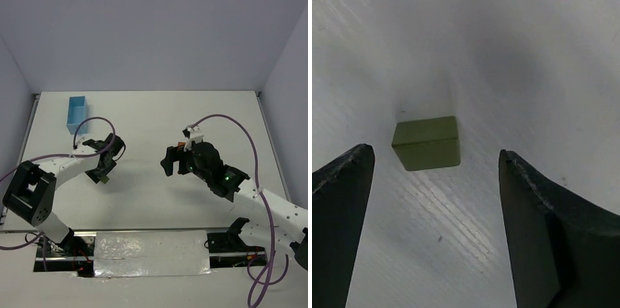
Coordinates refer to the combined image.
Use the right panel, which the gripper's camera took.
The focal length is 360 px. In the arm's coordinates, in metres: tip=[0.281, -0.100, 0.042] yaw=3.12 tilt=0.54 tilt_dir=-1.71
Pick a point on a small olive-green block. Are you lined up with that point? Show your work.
Small olive-green block: at (426, 142)
Where the gripper would land: (432, 144)
Offset right in the picture: about -0.002 m
Offset up in the picture: about 0.002 m
Picture right, in the arm's axes = (cos(yaw), sin(yaw)) = (cos(3.12), sin(3.12)) = (-1.000, 0.022)
Picture up, in the arm's axes = (-sin(yaw), cos(yaw)) = (-0.022, -1.000)
Move = offset right * picture right + offset up * picture up = -0.002 * (-1.000, 0.022) + 0.002 * (-0.022, -1.000) = (0.002, -0.002) m
New position = tip + move = (0.281, -0.100) + (0.002, -0.002) = (0.283, -0.102) m
Distance to move = sqrt(0.002^2 + (-0.002)^2) = 0.003 m
Lined up (within 0.02 m)? 0.003 < 0.02, so yes
